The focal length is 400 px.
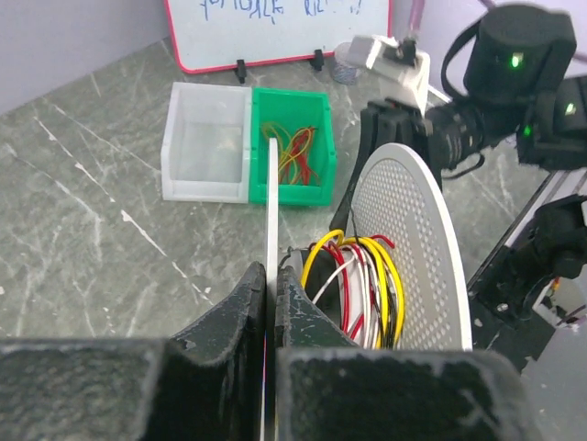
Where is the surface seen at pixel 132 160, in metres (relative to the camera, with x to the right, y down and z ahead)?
(-0.252, -0.094, 0.617)

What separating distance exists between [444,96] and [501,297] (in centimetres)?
41.8

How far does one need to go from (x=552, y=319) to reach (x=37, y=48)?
880mm

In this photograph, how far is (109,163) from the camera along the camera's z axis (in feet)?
1.998

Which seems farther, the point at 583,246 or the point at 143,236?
the point at 143,236

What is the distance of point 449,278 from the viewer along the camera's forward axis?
13.9cm

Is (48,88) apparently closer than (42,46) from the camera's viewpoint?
No

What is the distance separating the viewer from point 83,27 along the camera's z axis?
0.643m

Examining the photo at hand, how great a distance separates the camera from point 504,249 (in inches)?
24.23

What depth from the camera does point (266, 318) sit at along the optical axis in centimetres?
10.6

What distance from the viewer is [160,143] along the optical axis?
641 mm

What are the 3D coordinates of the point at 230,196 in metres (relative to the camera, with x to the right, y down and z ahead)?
(-0.090, -0.035, 0.568)

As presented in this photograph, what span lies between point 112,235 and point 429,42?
705mm

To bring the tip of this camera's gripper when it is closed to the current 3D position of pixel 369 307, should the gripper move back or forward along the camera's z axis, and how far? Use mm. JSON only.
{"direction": "forward", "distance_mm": 28}

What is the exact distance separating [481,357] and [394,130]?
12.25 inches

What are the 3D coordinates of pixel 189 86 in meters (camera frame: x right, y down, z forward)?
(-0.159, -0.204, 0.604)

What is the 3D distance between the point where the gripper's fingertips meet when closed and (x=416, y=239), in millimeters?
61

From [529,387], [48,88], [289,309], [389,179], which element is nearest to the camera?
[289,309]

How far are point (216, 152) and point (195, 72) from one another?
0.564 ft

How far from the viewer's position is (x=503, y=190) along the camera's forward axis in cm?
68.9

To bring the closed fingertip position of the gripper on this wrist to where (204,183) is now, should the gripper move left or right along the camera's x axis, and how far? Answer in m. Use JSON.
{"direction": "left", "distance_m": 0.118}

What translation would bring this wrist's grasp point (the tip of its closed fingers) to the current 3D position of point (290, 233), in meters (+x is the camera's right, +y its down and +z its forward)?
(0.002, 0.001, 0.441)

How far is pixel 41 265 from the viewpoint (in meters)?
0.516

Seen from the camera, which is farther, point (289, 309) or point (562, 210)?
point (562, 210)

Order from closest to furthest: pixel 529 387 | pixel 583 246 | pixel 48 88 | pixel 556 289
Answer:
pixel 583 246 → pixel 529 387 → pixel 556 289 → pixel 48 88

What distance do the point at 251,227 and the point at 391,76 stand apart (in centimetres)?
32.4

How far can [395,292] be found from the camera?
17.4cm
